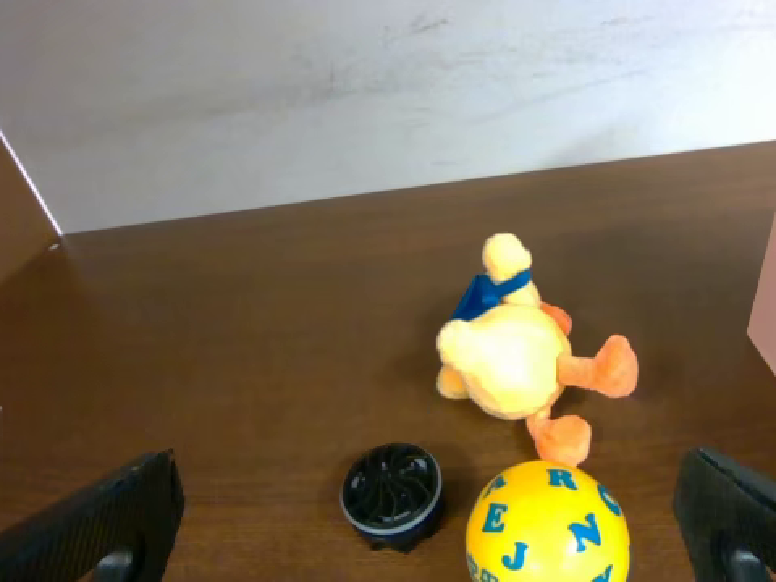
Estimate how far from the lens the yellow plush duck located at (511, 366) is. 0.28 m
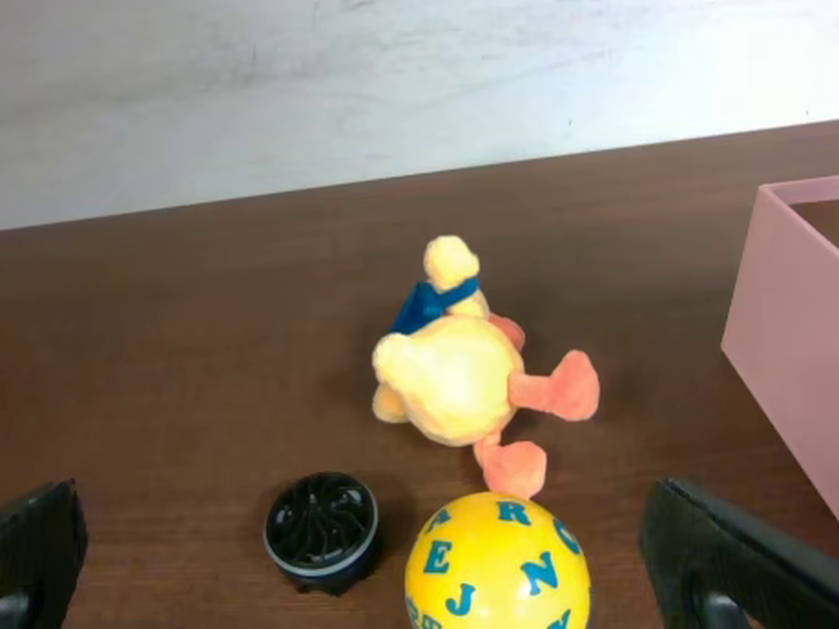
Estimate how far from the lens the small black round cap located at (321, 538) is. 0.26 m
